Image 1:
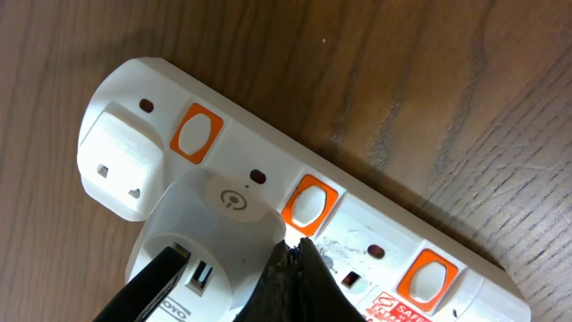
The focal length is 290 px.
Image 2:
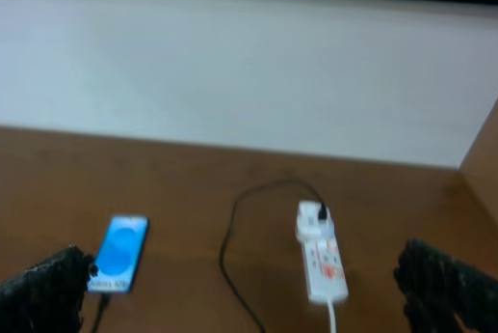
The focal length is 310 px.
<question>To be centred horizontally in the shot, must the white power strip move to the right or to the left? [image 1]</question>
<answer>right</answer>
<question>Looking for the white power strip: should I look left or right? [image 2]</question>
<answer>right</answer>
